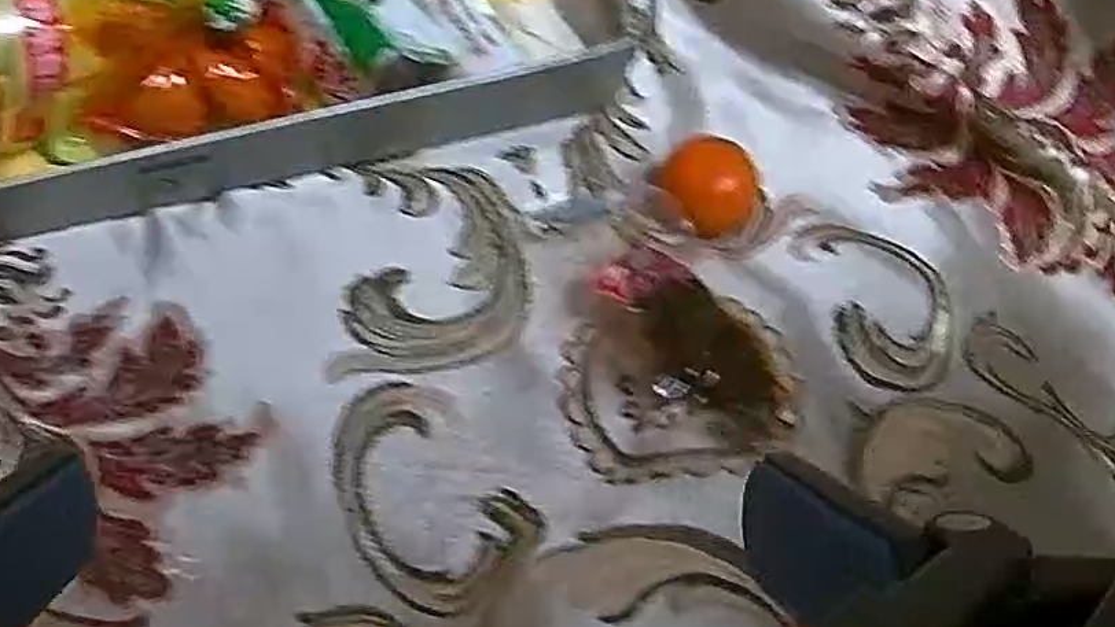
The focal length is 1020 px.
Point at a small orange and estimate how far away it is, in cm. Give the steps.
Pixel: (706, 176)
Edge pixels: (680, 145), (748, 223)
Apparent size = sqrt((748 - 680)^2 + (223 - 145)^2) = 103 px
Actual size ≈ 3.4 cm
Depth = focal length * actual size / apparent size = 1020 * 3.4 / 103 = 33.7 cm
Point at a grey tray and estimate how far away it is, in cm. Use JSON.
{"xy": [577, 84], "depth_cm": 35.7}
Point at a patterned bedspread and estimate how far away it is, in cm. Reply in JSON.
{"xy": [386, 493], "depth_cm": 25.2}
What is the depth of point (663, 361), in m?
0.261
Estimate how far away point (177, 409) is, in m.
0.273
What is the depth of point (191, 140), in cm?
31.3
